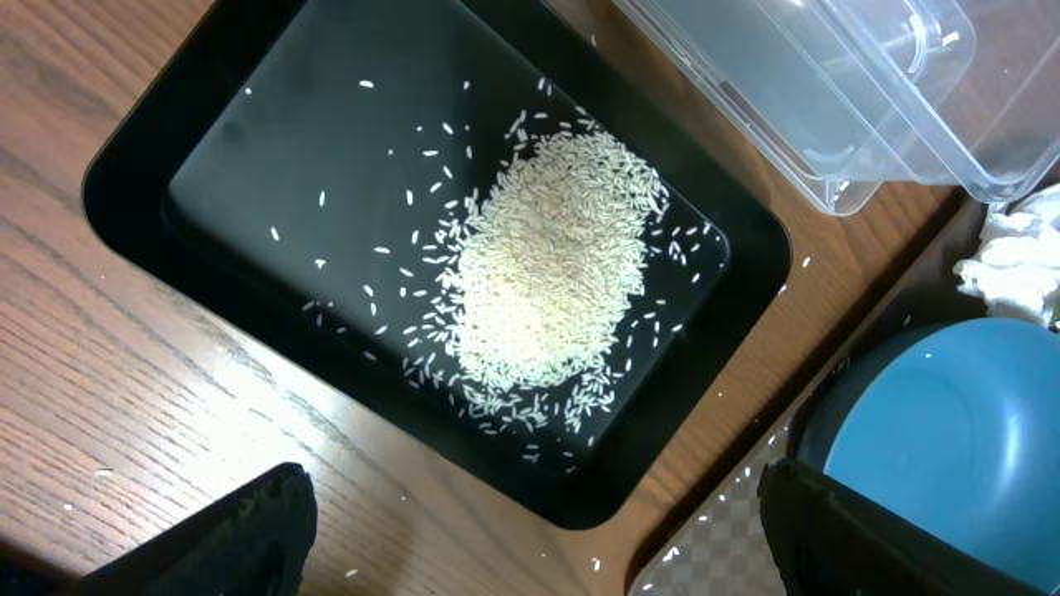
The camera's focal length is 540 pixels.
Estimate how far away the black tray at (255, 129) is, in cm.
24.0
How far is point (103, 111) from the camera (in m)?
0.231
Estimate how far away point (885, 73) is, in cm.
20.0
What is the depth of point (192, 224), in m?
0.244
